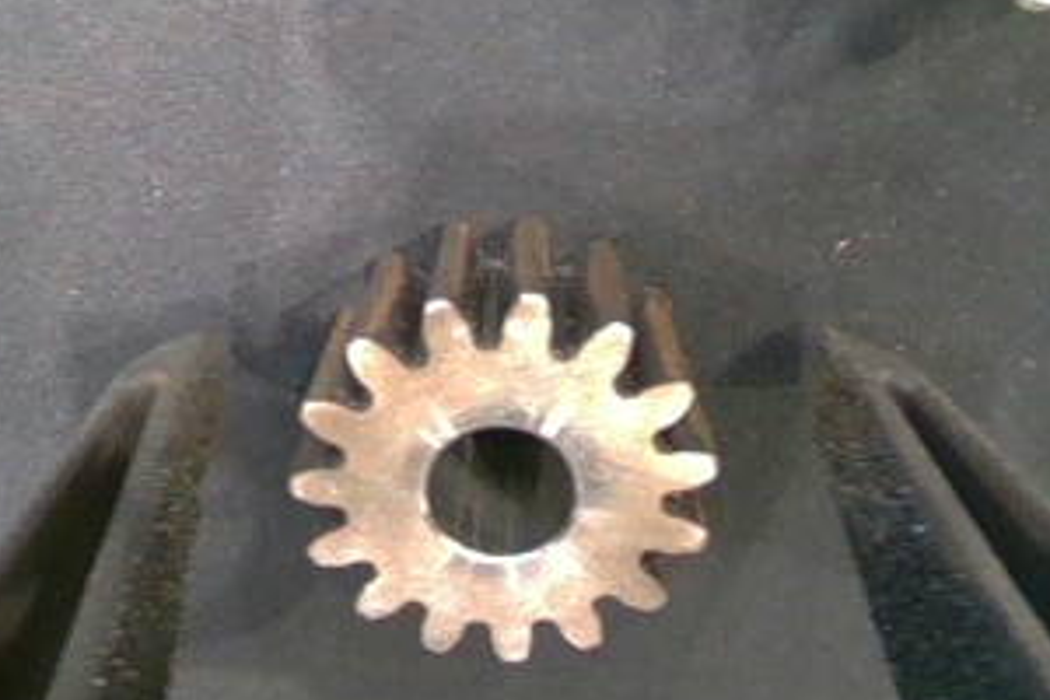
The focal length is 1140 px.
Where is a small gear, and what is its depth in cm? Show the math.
Location: (568, 474)
Edges: (302, 408), (714, 469)
Span in pixels = √((714 - 302)² + (469 - 408)²) = 416 px
Physical span ≈ 3.8 cm
Depth = focal length × physical span / span in pixels = 1140 × 3.8 / 416 = 10.4 cm
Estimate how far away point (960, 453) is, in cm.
10.3
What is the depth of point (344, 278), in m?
0.129
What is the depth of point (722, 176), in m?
0.120
